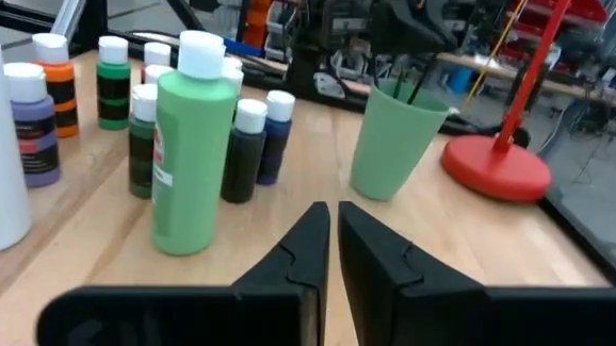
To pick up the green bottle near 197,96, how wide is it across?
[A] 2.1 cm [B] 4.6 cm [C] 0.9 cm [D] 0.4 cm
B
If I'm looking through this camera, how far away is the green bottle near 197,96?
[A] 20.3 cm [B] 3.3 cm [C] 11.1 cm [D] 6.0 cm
A
